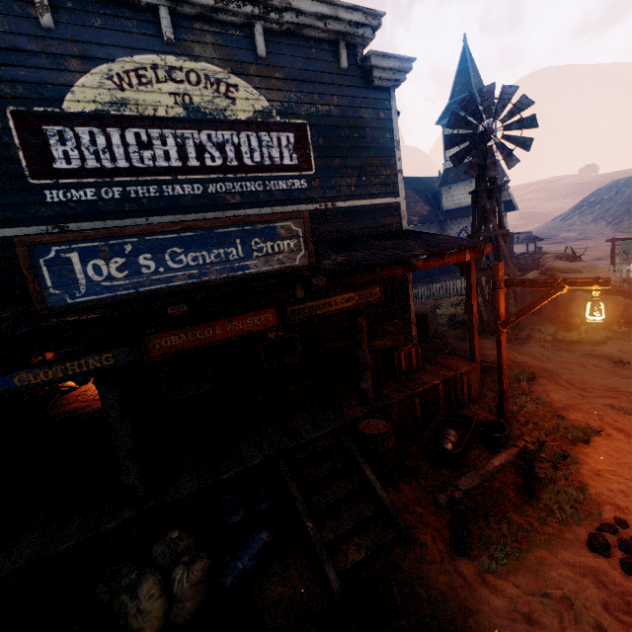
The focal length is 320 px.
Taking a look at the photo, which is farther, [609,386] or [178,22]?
[609,386]

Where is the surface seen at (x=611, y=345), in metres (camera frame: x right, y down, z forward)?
(8.96, 0.88, 9.57)

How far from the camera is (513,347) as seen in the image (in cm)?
1020

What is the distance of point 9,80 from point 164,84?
2133mm

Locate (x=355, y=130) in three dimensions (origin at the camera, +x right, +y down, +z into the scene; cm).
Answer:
(93, -432, 738)

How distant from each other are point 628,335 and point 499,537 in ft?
32.0

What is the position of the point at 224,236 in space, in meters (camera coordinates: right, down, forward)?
(-1.26, -1.10, 4.37)

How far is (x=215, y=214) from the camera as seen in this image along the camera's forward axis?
20.1 feet

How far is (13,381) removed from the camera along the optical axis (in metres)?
3.52

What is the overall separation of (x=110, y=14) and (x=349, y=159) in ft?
15.9

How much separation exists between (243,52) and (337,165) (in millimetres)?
2732

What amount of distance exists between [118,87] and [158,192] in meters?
1.68

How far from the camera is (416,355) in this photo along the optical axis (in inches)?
289

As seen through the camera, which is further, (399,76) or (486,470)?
(399,76)

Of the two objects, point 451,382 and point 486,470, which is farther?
point 451,382

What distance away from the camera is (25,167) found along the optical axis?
482 centimetres

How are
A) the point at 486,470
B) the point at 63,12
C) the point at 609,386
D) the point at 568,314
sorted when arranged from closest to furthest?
the point at 486,470, the point at 63,12, the point at 609,386, the point at 568,314

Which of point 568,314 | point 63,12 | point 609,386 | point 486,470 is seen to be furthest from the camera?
point 568,314

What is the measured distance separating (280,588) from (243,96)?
8080 millimetres

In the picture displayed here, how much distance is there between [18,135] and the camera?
4742 mm

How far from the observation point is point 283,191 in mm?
6746

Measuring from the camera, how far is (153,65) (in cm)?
543

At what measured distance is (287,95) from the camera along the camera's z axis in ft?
21.5
